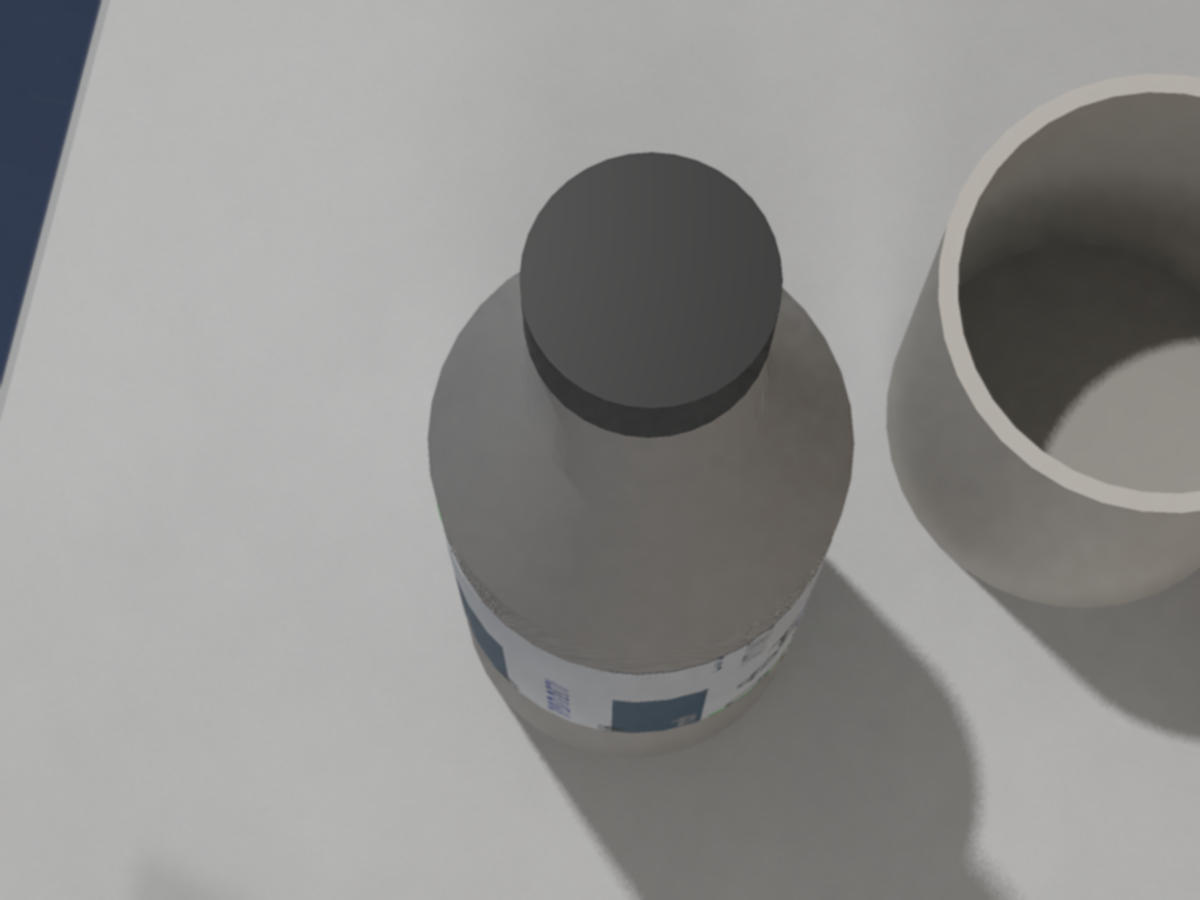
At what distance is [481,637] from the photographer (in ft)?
1.815

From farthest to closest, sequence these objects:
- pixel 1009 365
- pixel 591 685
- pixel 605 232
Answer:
pixel 1009 365 > pixel 591 685 > pixel 605 232

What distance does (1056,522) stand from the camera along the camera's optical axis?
54.4 cm

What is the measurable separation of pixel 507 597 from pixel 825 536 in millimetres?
45

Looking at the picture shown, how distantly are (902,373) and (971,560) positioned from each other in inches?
1.55

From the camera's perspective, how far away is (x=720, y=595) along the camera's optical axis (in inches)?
18.25

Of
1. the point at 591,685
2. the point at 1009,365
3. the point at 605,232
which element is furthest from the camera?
the point at 1009,365

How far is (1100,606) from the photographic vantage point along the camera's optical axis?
613 mm

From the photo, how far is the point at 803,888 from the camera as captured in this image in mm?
604

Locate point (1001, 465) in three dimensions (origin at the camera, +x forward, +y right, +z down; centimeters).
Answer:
(53.3, 6.3, 0.2)

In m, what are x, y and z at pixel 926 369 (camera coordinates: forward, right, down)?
(0.551, 0.053, -0.013)

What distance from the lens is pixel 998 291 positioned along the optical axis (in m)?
0.621

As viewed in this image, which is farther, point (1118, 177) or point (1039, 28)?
point (1039, 28)

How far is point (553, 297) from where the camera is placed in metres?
0.387

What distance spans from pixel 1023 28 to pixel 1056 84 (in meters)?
0.012

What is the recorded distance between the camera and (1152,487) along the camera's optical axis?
2.014 ft

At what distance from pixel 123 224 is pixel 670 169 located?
10.08 inches

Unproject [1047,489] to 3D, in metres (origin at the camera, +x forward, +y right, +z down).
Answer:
(0.527, 0.069, 0.006)

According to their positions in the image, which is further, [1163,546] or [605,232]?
[1163,546]

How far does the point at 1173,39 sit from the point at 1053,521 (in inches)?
5.14

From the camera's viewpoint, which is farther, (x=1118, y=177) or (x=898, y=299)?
(x=898, y=299)

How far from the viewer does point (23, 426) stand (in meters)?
0.620
